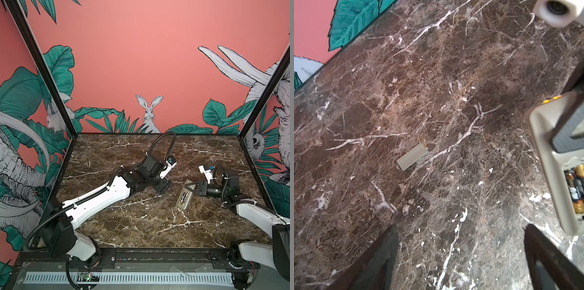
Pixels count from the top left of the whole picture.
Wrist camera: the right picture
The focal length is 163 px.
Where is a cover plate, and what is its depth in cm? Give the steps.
Location: (412, 156)
Endpoints: (398, 167), (425, 147)
Apparent span = sqrt((425 - 398)^2 + (167 - 147)^2) = 34 px
True span ≈ 5.9 cm
Depth = focal length * true span / apparent span = 163 * 5.9 / 34 = 28.3 cm
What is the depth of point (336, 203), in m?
0.299
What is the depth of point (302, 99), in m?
0.374
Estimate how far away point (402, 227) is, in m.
0.277
